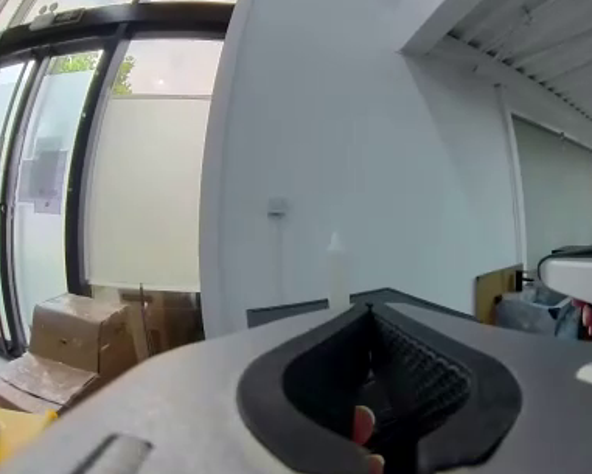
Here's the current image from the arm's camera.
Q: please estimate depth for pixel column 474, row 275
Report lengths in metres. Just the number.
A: 1.37
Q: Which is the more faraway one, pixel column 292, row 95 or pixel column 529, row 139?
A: pixel column 529, row 139
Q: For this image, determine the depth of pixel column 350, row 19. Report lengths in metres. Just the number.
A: 1.16
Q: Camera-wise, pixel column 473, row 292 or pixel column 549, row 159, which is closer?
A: pixel column 473, row 292
